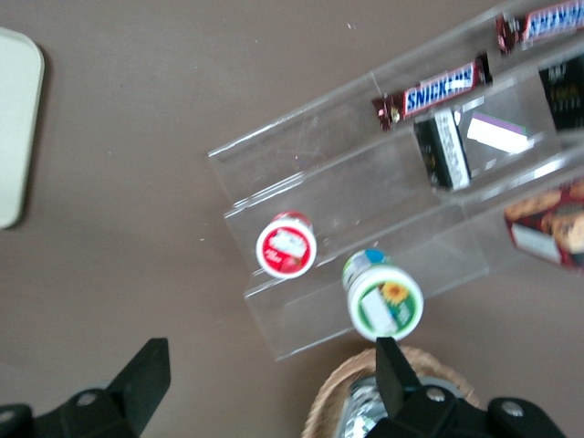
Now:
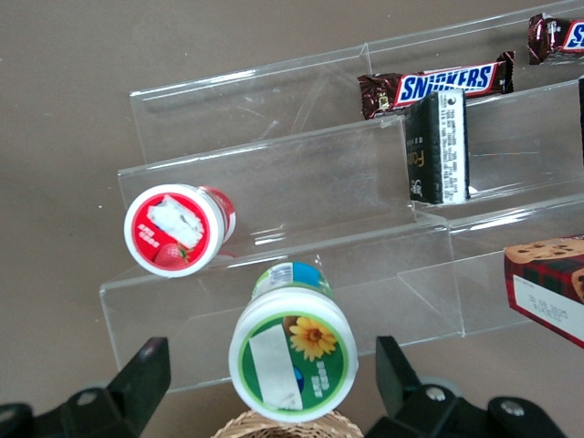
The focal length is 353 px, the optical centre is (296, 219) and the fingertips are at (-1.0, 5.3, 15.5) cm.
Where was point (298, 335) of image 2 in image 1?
[386, 292]
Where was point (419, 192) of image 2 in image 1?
[436, 182]
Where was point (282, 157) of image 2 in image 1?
[333, 178]
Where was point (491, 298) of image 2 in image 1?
[501, 244]
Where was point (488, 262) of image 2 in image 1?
[495, 220]
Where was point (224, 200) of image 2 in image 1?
[302, 218]
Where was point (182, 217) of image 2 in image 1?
[291, 240]
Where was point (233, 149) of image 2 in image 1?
[299, 180]
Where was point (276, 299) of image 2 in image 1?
[368, 276]
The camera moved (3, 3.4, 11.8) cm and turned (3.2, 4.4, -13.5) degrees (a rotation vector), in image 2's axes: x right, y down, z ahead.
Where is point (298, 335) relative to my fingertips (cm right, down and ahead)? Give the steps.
In image 1: (386, 292)
Lens distortion: small
Without the rotation = (386, 292) rotated by (-3.2, -4.4, 13.5) degrees = (337, 327)
Parallax in x = 337 - 298 = 39 px
Pixels from centre = 337 - 296 = 41 px
Depth = (focal length × move right - pixels from centre × move ahead) / parallax = (353 × 3 - 41 × 11.8) / 39 = (1059 - 483.8) / 39 = 575.2 / 39 = 14.7 cm
Right of the camera = (x - centre x) × depth / focal length = (298 - 296) × 14.7 / 353 = 0.1 cm
Down from the camera = (y - centre y) × depth / focal length = (335 - 219) × 14.7 / 353 = 4.8 cm
From the fingertips = (right, down, depth) - fingertips = (0.1, 4.8, 14.7) - (-1.0, 5.3, 15.5) = (1.1, -0.5, -0.8) cm
Between the fingers? yes
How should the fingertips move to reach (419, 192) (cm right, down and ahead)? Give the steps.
In image 1: (436, 182)
Lens distortion: small
Without the rotation = (436, 182) rotated by (-3.2, -4.4, 13.5) degrees = (408, 232)
Parallax in y = 232 - 192 = 40 px
Pixels from centre = 232 - 219 = 13 px
Depth = (focal length × move down - pixels from centre × move ahead) / parallax = (353 × 3.4 - 13 × 11.8) / 40 = (1200.2 - 153.4) / 40 = 1046.8 / 40 = 26.2 cm
Right of the camera = (x - centre x) × depth / focal length = (419 - 296) × 26.2 / 353 = 9.1 cm
Down from the camera = (y - centre y) × depth / focal length = (192 - 219) × 26.2 / 353 = -2.0 cm
From the fingertips = (right, down, depth) - fingertips = (9.1, -2.0, 26.2) - (-1.0, 5.3, 15.5) = (10.1, -7.3, 10.7) cm
Between the fingers? no
